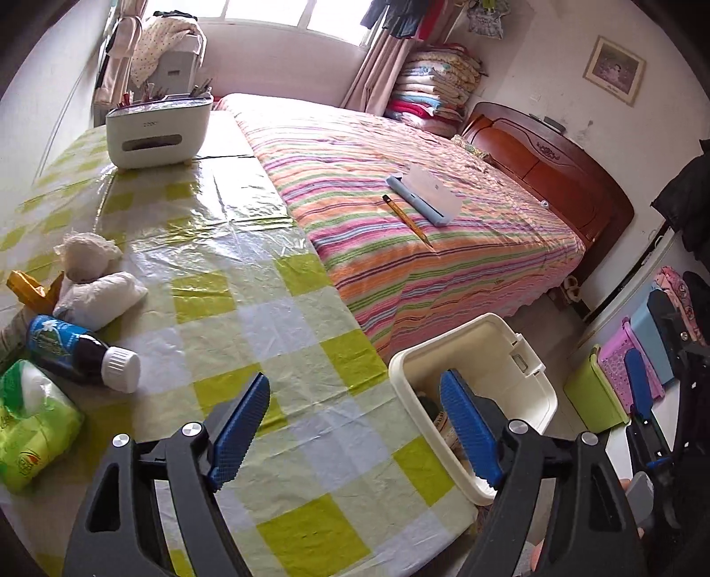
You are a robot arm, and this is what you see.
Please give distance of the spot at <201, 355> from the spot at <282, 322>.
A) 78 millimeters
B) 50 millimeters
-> A
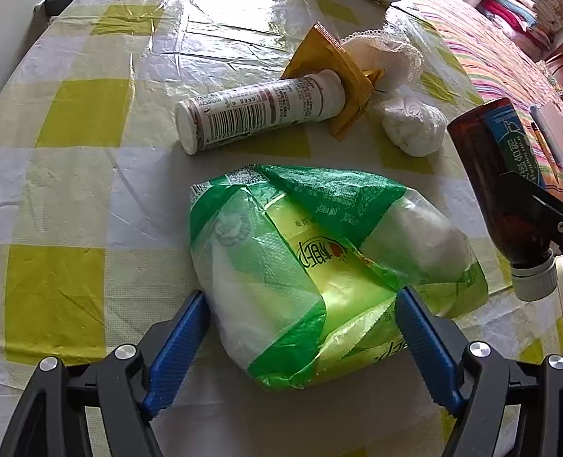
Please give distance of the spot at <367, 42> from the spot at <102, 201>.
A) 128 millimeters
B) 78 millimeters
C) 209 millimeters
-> C
